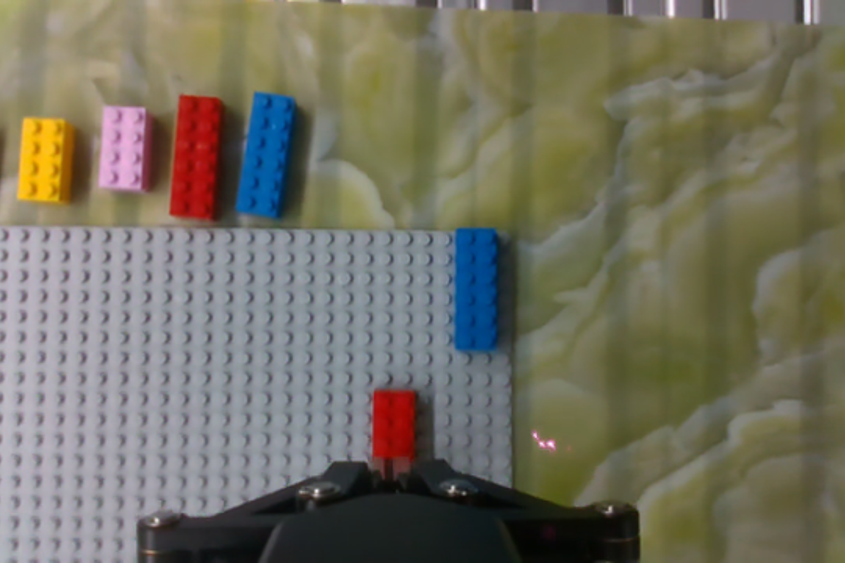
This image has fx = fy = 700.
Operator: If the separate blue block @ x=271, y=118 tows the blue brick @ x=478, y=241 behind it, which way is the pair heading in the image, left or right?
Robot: Left.
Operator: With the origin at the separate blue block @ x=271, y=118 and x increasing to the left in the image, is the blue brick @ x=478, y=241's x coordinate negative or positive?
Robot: Negative.
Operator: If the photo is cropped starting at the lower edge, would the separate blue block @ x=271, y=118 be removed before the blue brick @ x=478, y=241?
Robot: No.
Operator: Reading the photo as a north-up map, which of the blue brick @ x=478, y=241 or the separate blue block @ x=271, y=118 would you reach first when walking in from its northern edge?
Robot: The separate blue block.
